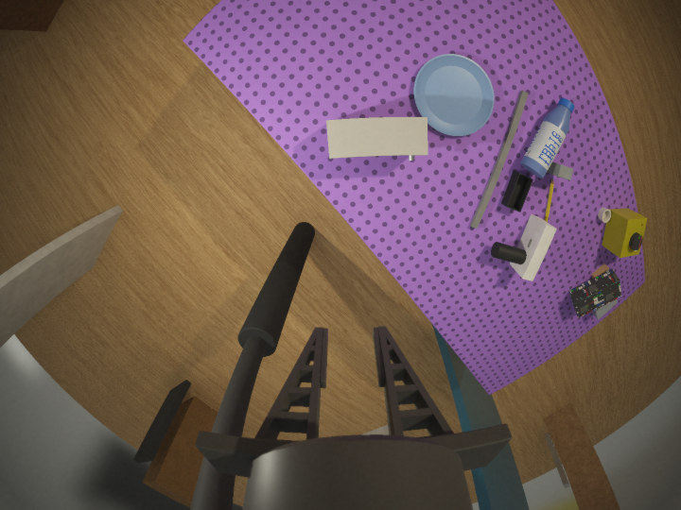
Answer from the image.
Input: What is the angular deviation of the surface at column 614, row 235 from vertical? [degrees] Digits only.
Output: 0
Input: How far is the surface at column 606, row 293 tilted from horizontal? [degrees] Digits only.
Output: 15
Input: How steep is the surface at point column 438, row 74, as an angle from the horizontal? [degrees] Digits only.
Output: 2
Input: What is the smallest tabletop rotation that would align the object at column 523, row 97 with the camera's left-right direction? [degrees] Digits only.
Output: 74
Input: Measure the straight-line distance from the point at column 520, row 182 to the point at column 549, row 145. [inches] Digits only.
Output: 4
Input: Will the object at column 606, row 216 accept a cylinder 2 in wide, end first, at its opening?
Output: no
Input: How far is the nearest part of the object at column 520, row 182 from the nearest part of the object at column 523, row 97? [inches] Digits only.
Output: 1
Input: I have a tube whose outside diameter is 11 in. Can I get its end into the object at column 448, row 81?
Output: no
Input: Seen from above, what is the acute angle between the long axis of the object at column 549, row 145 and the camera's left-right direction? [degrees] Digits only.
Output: 64
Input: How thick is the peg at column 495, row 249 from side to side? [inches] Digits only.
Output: 1
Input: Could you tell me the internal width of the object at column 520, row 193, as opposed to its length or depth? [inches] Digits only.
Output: 1
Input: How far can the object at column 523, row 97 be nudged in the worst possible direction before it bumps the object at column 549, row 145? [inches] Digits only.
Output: 1
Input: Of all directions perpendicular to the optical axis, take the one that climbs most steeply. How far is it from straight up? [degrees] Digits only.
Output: 64
